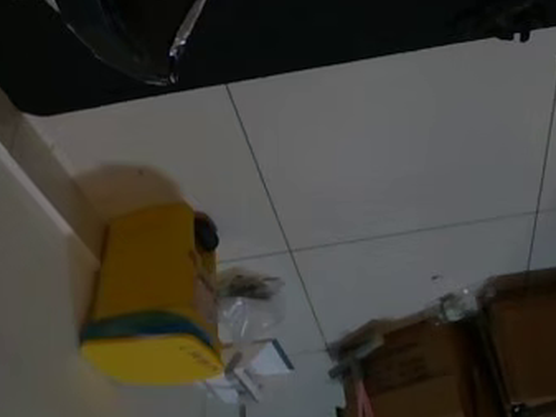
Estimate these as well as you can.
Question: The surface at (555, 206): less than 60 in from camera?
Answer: Yep

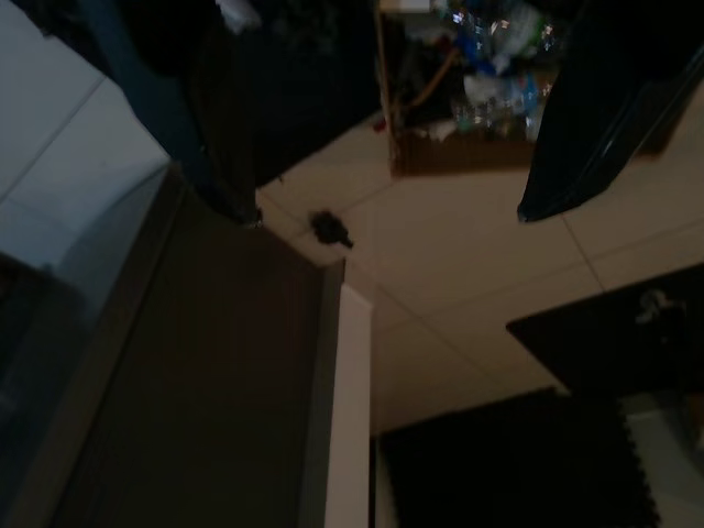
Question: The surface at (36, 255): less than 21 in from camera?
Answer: Nope

